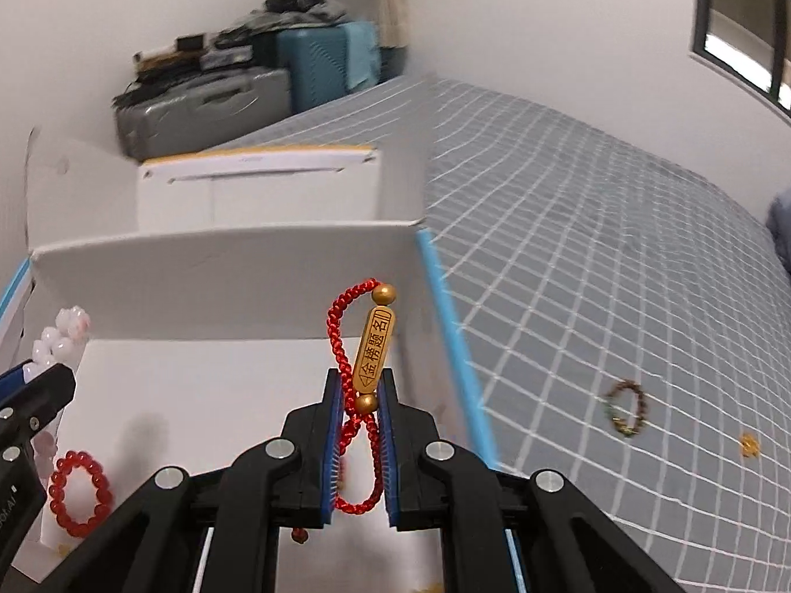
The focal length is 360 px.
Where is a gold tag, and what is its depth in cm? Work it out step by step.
Pixel: (377, 330)
Endpoints: (361, 392), (385, 306)
Apparent span = sqrt((385 - 361)^2 + (392 - 306)^2) = 89 px
Actual span: about 2.9 cm
Distance = focal length * actual span / apparent span = 360 * 2.9 / 89 = 11.7 cm
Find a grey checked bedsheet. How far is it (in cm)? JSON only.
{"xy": [593, 262], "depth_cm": 44.7}
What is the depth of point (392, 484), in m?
0.07
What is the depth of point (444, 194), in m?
0.56
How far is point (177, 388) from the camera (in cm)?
26.6
